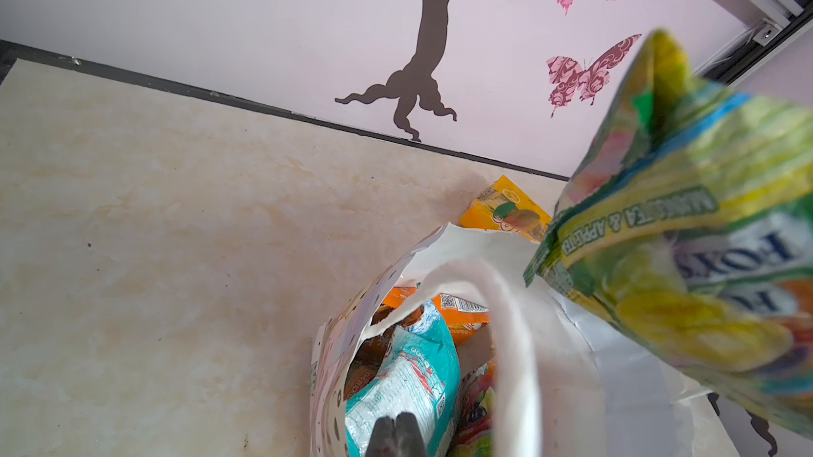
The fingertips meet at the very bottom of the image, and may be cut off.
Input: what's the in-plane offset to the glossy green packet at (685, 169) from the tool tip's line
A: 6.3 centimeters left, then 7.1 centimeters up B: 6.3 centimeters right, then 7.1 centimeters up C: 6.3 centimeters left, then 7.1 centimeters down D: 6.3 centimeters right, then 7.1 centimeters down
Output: B
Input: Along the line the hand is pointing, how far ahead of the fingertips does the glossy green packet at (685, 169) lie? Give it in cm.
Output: 0.8 centimeters
